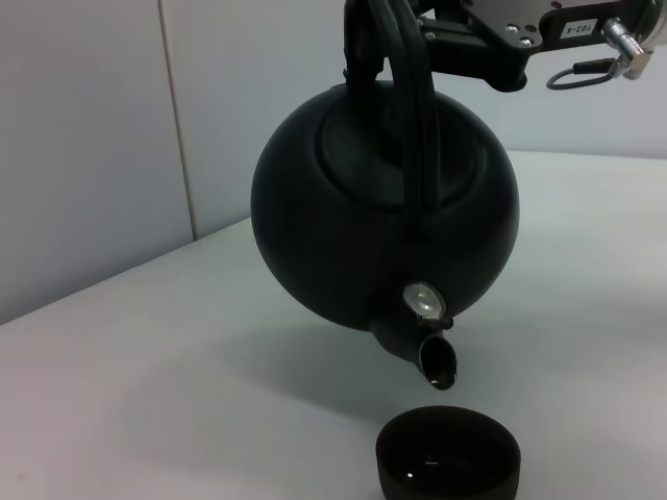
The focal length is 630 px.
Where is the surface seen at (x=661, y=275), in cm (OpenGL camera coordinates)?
(21.7, -1.5, -41.6)

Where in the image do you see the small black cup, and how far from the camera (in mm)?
[448, 454], 240 mm

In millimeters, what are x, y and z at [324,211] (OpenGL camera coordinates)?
(-1, 16, -241)

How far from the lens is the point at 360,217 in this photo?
0.236 meters

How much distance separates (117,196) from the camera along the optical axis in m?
0.489

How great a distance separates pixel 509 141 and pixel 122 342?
0.542 metres

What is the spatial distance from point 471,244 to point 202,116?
360mm

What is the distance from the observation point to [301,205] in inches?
9.66

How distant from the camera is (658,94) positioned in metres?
0.662

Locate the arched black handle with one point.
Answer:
(401, 105)

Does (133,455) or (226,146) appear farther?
(226,146)

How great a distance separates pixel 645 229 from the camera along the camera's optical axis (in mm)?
494

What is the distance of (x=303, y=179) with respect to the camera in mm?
245

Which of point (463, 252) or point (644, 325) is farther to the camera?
point (644, 325)

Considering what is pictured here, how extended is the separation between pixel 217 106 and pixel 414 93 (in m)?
0.371

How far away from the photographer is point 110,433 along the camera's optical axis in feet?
0.988

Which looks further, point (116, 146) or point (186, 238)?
point (186, 238)

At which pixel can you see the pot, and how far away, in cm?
(387, 220), 23.4 cm

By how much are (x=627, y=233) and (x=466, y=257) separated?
0.305m

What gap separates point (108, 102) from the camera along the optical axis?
0.469 m
